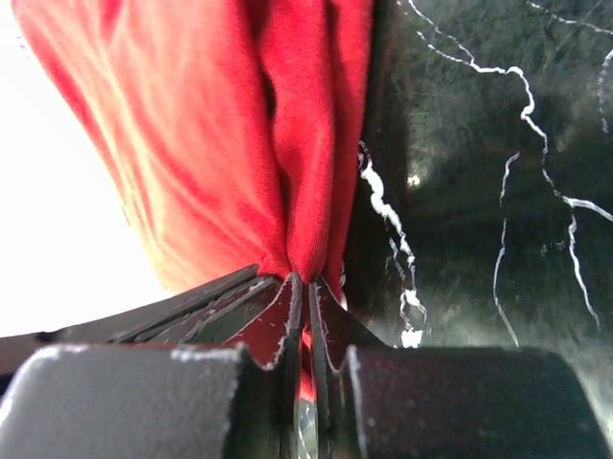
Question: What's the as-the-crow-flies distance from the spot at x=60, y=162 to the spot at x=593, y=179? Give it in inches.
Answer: about 33.5 inches

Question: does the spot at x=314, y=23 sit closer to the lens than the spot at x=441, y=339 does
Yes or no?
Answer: yes

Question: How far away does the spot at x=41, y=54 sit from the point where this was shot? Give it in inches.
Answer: about 9.0 inches

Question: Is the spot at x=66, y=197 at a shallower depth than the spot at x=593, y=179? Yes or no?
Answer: no

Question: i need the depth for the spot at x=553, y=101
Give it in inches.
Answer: about 3.4 inches

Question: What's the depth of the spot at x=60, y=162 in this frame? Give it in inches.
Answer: about 28.4 inches

